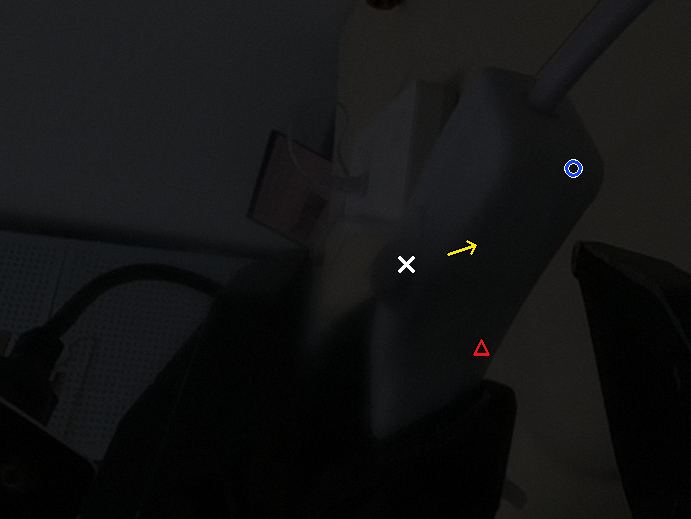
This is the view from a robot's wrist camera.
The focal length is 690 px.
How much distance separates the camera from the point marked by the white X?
~9 centimeters
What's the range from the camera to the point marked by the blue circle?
~8 centimeters
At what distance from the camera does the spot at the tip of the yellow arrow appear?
~8 centimeters
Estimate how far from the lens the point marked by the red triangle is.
~9 centimeters
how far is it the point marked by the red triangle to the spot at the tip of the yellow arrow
~2 centimeters
